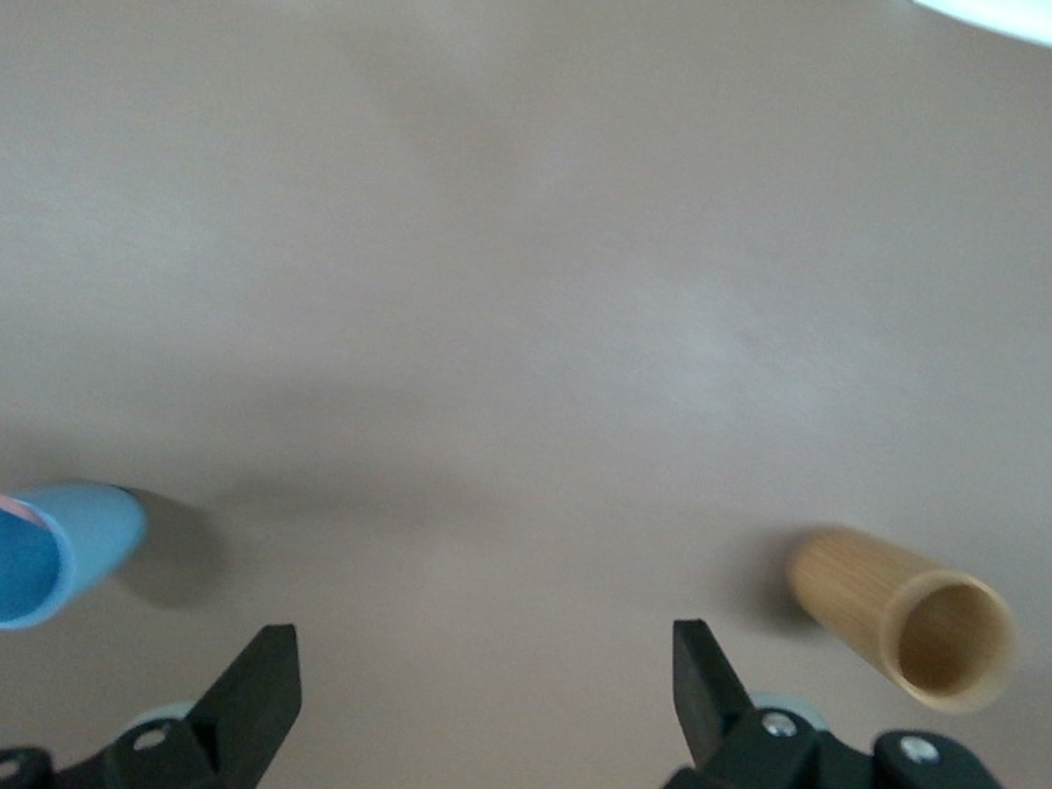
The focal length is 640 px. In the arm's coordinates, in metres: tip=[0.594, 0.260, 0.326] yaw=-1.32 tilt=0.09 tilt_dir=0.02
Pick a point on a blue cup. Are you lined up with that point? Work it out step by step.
Blue cup: at (68, 538)
Where the gripper would land: (503, 462)
Offset right in the picture ≈ -0.260 m
Offset up in the picture ≈ -0.028 m
Picture right, in the arm's axes = (cos(yaw), sin(yaw)) = (cos(-1.32), sin(-1.32)) = (0.248, -0.969)
Picture up, in the arm's axes = (-sin(yaw), cos(yaw)) = (0.969, 0.248)
Move = offset right * picture right + offset up * picture up = -0.260 * (0.248, -0.969) + (-0.028) * (0.969, 0.248) = (-0.092, 0.245) m
Goal = tip + move = (0.594, 0.260) + (-0.092, 0.245) = (0.502, 0.505) m
Distance to move = sqrt((-0.092)^2 + 0.245^2) = 0.262 m
Lined up (within 0.02 m)? 0.262 >= 0.02, so no
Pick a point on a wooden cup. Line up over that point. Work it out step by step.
Wooden cup: at (932, 628)
Where the gripper would land: (503, 462)
Offset right in the picture ≈ 0.295 m
Offset up in the picture ≈ -0.113 m
Picture right, in the arm's axes = (cos(yaw), sin(yaw)) = (cos(-1.32), sin(-1.32)) = (0.248, -0.969)
Picture up, in the arm's axes = (-sin(yaw), cos(yaw)) = (0.969, 0.248)
Move = offset right * picture right + offset up * picture up = 0.295 * (0.248, -0.969) + (-0.113) * (0.969, 0.248) = (-0.036, -0.314) m
Goal = tip + move = (0.594, 0.260) + (-0.036, -0.314) = (0.558, -0.054) m
Distance to move = sqrt((-0.036)^2 + (-0.314)^2) = 0.316 m
Lined up to begin with (within 0.02 m)? 0.316 >= 0.02, so no
